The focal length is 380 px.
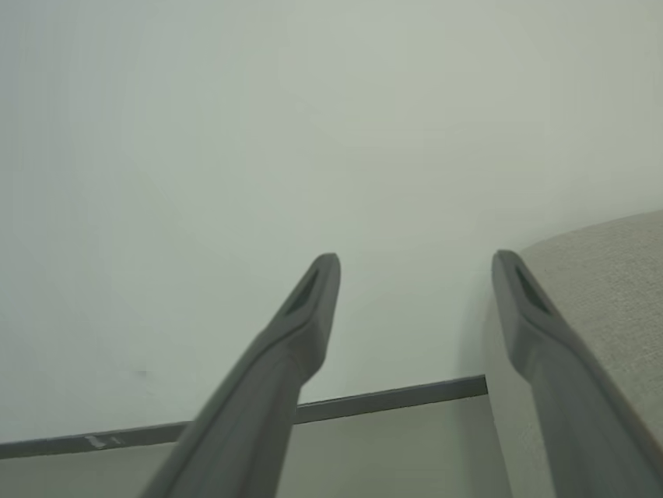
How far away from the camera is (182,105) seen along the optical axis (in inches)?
15.70

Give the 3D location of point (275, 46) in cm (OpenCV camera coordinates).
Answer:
(-5.0, -18.1, 35.5)

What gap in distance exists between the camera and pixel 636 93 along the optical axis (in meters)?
0.319

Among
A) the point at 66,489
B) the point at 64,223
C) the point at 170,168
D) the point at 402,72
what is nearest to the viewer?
the point at 402,72

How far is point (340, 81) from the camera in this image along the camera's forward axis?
0.362m

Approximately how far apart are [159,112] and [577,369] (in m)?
0.432

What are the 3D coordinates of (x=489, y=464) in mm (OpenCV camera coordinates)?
(215, 297, 498)

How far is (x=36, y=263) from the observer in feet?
1.785

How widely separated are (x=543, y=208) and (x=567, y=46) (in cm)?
16.3

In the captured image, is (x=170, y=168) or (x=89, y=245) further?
(x=89, y=245)

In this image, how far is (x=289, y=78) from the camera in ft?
1.208

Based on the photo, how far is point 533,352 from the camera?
7.3 cm

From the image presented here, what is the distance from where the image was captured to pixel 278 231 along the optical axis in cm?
46.5

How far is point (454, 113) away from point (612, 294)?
0.707 ft

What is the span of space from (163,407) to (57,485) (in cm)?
25.6

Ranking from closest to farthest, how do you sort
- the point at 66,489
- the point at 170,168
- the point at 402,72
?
the point at 402,72 → the point at 170,168 → the point at 66,489

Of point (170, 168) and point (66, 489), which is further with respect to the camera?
point (66, 489)

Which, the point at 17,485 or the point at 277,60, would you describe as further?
the point at 17,485

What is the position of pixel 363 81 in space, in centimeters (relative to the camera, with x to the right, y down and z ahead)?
(3.0, -15.6, 35.8)

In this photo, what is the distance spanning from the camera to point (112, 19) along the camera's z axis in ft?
1.175

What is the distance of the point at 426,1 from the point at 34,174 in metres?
0.451

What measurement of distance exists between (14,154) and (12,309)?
26.1cm

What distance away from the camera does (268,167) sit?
42.2 cm
